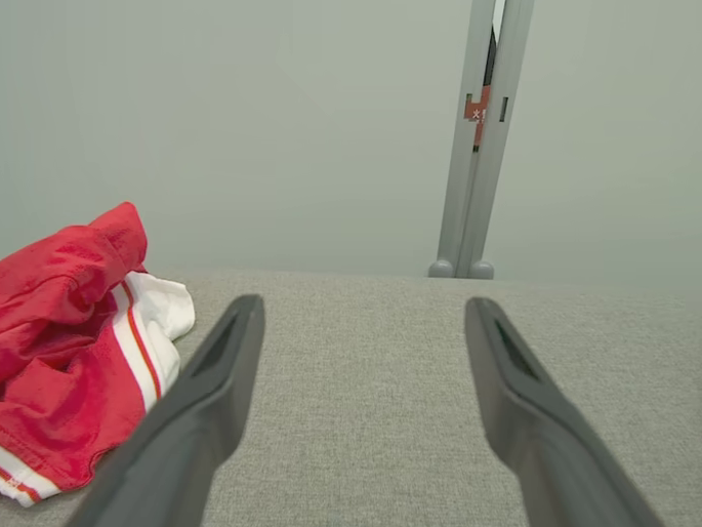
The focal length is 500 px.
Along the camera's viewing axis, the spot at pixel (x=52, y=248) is 28 cm out.
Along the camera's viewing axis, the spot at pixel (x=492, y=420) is 8 cm out.
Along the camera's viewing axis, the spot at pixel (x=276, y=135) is 73 cm out.
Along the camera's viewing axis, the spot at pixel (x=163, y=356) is 30 cm out.
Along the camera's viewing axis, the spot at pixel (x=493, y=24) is 68 cm out.
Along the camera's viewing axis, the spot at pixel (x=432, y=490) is 25 cm out.
